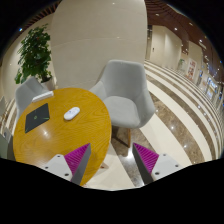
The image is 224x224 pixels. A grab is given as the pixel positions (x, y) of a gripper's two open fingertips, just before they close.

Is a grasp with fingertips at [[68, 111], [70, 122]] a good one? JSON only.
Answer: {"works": true}

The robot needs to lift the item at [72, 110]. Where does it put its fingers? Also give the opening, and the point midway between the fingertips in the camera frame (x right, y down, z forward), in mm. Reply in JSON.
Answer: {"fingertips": [[63, 115], [73, 121]], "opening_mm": 87, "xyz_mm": [-240, 36, 433]}

